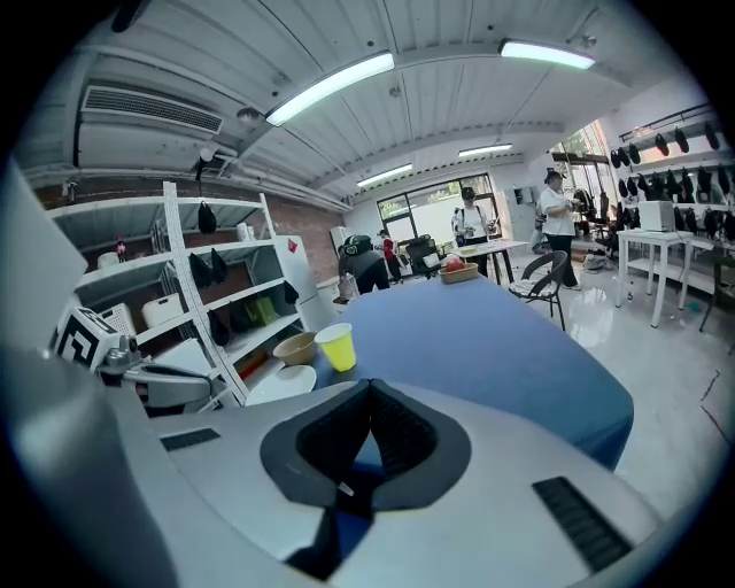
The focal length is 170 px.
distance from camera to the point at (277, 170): 241cm
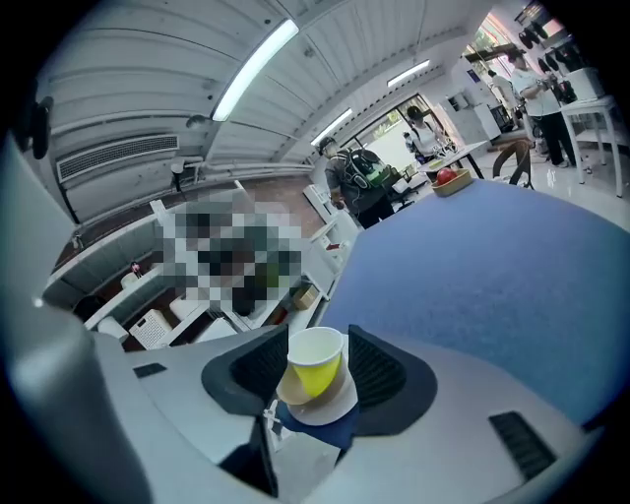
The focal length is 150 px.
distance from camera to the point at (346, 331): 28cm
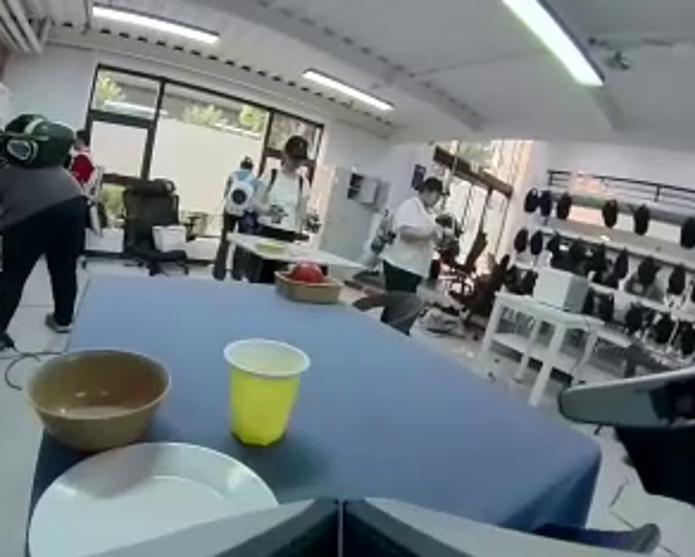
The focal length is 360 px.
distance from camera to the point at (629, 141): 332cm
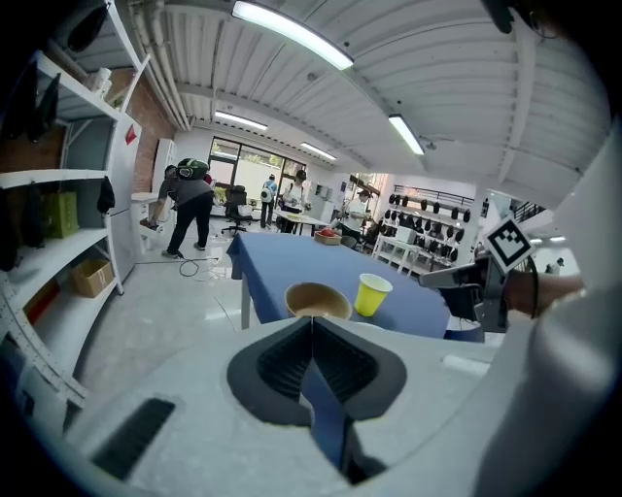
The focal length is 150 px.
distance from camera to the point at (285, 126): 328cm
